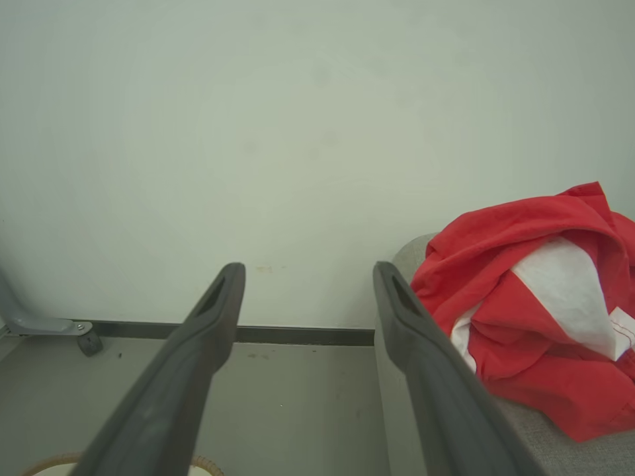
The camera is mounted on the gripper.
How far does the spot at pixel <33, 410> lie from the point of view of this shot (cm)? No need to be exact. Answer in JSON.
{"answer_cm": 62}
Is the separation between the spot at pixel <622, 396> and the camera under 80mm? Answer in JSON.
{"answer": false}
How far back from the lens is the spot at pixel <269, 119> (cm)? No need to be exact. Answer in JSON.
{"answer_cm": 54}
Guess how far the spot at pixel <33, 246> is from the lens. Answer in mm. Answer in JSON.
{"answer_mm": 709}
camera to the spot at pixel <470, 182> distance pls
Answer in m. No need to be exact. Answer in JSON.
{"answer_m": 0.55}
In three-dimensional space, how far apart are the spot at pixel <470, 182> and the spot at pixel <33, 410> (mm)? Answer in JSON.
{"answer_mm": 946}
